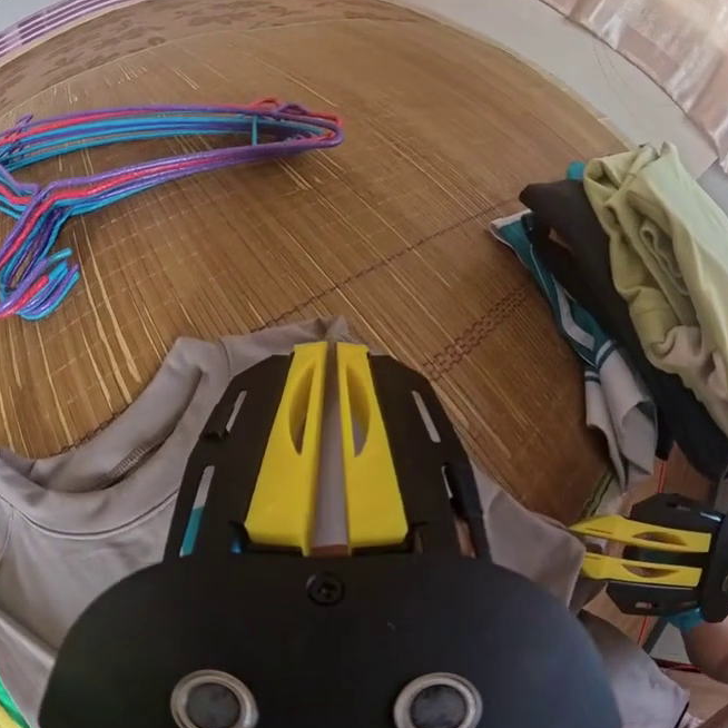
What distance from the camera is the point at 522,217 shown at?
0.284 metres

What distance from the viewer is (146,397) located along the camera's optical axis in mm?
173

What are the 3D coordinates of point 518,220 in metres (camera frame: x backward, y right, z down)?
(-0.310, 0.176, -0.157)

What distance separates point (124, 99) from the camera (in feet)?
0.916

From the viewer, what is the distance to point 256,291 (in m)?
0.225

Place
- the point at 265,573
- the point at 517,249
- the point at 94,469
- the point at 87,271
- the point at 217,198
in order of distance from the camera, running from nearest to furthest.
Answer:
the point at 265,573, the point at 94,469, the point at 87,271, the point at 217,198, the point at 517,249

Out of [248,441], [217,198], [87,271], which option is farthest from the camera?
[217,198]

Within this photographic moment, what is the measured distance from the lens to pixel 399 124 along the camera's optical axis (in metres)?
0.357

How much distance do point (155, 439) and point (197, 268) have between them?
134mm

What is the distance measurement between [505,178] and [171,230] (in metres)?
0.415

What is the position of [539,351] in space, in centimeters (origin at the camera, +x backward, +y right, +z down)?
(-27.0, 16.3, -1.0)

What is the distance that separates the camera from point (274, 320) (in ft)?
0.722

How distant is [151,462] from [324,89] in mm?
516

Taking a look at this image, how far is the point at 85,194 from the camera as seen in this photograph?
0.165 metres

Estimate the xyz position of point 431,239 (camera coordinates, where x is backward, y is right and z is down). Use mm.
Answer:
(-285, 66, -118)

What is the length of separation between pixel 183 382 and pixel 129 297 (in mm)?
92

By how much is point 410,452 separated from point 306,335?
0.150 m

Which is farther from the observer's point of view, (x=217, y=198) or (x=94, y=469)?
(x=217, y=198)

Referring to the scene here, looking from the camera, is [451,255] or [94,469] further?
[451,255]

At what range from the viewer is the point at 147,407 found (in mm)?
170

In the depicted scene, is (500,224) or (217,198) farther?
(500,224)

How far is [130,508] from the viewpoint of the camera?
14.2 cm

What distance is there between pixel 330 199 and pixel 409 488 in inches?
10.95
